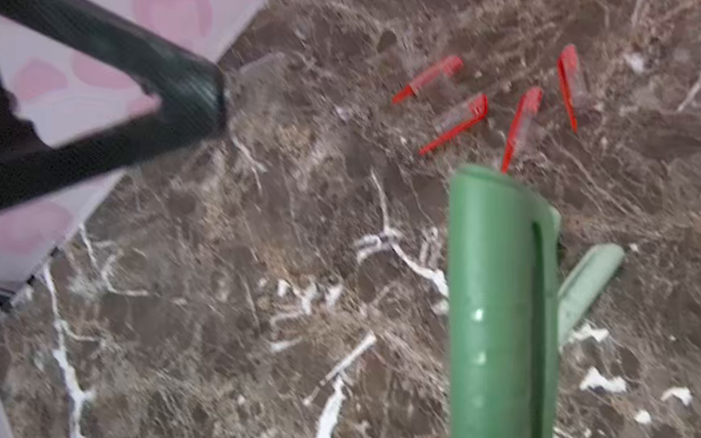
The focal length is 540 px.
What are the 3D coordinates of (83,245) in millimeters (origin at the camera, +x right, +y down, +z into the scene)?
(-199, 23, 488)

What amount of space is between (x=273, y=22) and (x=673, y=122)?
1.046ft

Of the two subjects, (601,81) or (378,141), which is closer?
(601,81)

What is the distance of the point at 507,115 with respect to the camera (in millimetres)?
317

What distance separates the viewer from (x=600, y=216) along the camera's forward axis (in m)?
0.263

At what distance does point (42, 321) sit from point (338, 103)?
11.09 inches

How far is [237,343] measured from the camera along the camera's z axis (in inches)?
14.46

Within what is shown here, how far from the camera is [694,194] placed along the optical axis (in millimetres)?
240

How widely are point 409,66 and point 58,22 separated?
0.259 m

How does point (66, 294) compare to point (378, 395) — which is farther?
point (66, 294)

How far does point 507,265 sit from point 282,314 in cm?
29.2

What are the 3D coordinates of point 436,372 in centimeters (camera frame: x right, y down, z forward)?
(4.7, 7.8, 28.4)

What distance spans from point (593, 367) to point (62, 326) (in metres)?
0.395

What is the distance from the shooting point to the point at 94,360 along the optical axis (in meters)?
0.433

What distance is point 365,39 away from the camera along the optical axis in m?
0.404

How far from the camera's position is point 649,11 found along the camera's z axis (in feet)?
0.948

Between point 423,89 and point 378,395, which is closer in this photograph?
point 378,395

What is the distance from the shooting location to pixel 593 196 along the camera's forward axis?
269 millimetres

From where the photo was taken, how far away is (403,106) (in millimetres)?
363

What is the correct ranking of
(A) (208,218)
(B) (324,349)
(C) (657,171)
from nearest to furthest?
(C) (657,171), (B) (324,349), (A) (208,218)

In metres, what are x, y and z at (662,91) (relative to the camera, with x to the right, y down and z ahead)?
(0.169, -0.066, 0.268)

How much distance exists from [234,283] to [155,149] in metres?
0.244

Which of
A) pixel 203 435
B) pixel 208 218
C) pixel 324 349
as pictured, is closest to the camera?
pixel 324 349
